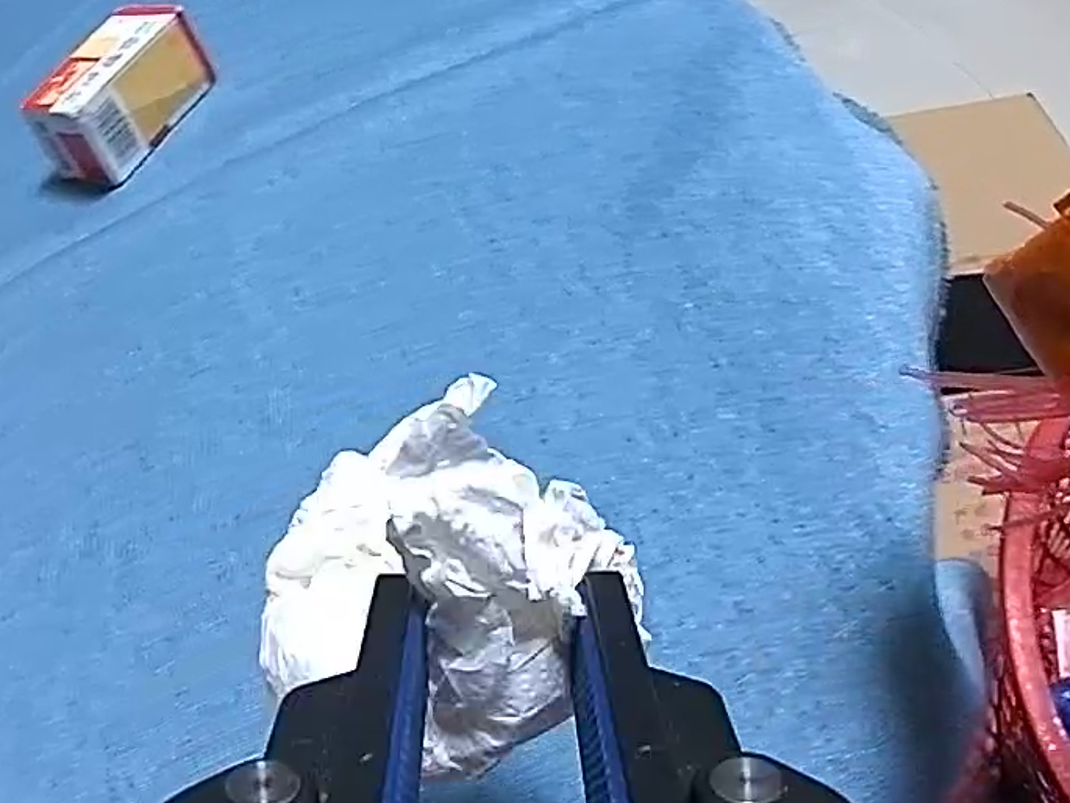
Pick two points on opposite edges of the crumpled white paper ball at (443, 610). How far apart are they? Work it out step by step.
Actual size ≈ 5.2 cm
Endpoints: (325, 470), (546, 732)
Size in the image = sqrt((546 - 325)^2 + (732 - 470)^2) = 343 px
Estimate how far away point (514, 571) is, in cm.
12.9
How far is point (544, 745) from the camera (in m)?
0.23
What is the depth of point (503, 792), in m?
0.22
